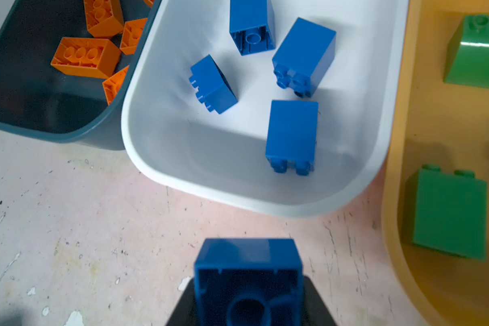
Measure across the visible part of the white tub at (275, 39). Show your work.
True size ≈ 16.5 cm
Edges: (152, 23), (400, 56)
Apparent size = √((400 - 152)² + (56 - 23)²) = 250 px
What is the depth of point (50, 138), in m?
0.194
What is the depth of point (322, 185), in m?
0.195
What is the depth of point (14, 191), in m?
0.279
